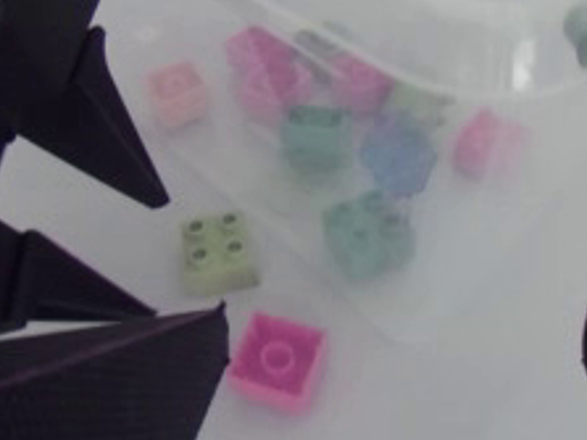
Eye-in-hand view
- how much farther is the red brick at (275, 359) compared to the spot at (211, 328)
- roughly 13.7 centimetres
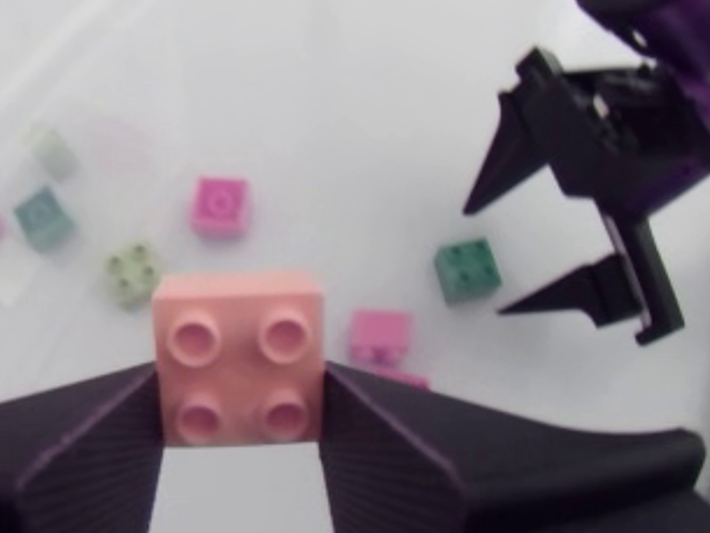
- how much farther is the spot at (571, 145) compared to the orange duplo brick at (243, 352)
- roughly 13.4 centimetres
